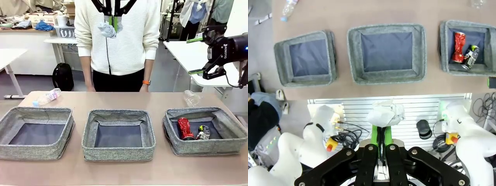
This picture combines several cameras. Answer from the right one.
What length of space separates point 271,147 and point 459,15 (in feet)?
9.288

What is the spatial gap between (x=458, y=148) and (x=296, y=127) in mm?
2018

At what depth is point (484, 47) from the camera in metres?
0.484

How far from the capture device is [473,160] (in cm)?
40.7

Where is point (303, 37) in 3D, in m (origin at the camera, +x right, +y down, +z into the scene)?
(-0.314, -0.259, 0.535)

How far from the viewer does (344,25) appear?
0.528 metres

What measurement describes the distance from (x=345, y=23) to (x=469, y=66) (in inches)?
21.95

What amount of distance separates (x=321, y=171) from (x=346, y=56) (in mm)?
550

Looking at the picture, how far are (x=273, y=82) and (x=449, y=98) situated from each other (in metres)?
2.023

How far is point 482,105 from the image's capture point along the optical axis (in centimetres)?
156.1

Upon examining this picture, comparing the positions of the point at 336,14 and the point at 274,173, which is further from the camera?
the point at 336,14

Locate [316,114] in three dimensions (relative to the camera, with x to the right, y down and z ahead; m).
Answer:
(-0.340, 0.114, 0.784)

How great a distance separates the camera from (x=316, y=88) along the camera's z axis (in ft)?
2.150

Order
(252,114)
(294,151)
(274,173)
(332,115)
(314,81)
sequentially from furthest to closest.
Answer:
(252,114), (332,115), (314,81), (294,151), (274,173)

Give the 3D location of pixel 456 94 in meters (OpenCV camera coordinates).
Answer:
(0.511, -0.004, 0.766)

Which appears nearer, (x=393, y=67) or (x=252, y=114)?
(x=393, y=67)

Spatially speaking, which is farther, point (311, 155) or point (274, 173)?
point (311, 155)

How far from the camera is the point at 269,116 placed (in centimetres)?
130.2

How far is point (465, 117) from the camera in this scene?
2.055ft

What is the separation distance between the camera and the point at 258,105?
128.3cm

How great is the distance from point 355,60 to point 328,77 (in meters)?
0.156

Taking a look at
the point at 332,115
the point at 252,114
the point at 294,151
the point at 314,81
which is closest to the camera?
the point at 294,151

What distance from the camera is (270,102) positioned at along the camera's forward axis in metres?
1.395
